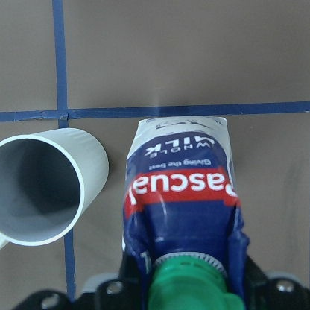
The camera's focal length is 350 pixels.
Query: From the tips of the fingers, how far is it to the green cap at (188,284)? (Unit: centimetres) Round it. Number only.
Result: 4
